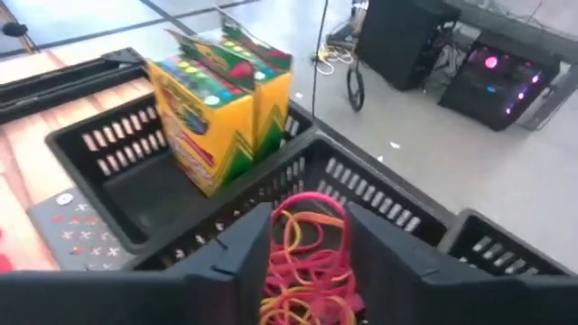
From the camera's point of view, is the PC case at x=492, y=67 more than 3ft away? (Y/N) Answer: Y
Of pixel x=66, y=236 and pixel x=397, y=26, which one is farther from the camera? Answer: Pixel x=397, y=26
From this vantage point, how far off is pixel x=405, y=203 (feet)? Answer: Roughly 0.6ft
